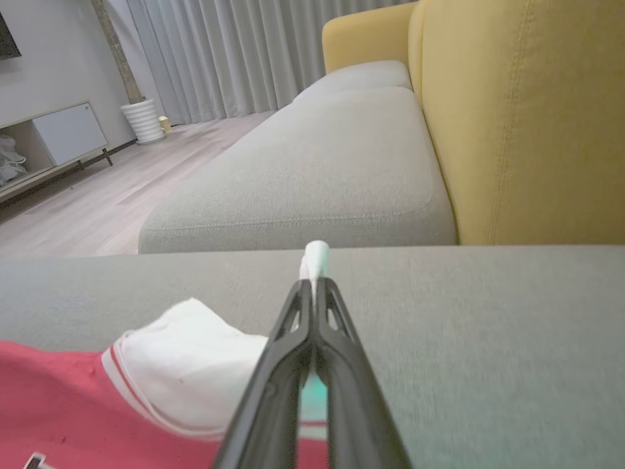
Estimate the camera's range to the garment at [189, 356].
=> Close to 0.144m.
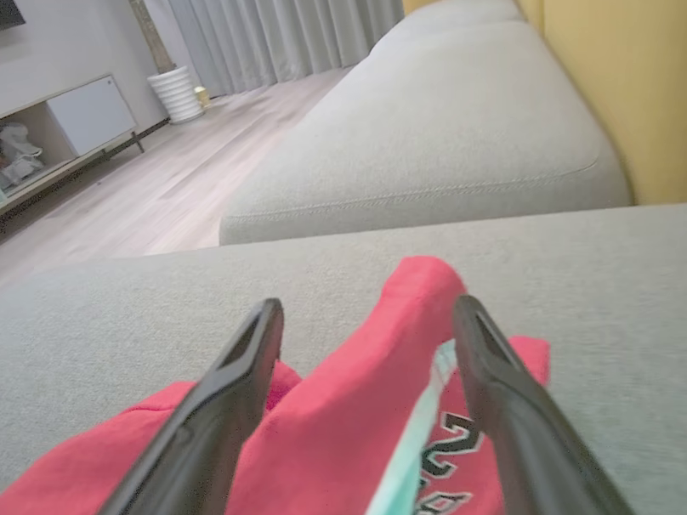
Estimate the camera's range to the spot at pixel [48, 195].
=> Close to 2.613m.
